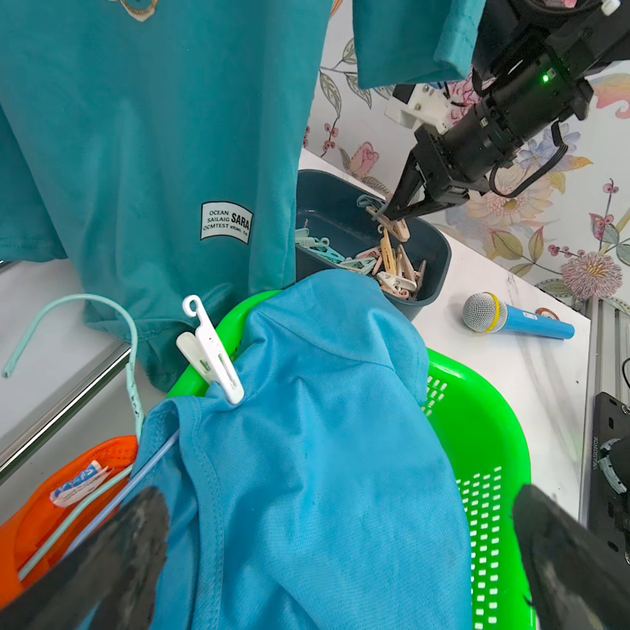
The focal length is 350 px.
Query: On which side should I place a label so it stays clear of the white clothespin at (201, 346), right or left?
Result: right
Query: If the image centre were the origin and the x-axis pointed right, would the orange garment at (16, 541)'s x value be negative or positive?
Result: negative
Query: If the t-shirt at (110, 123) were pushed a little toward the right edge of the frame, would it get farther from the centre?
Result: no
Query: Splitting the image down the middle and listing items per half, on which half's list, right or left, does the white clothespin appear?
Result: left
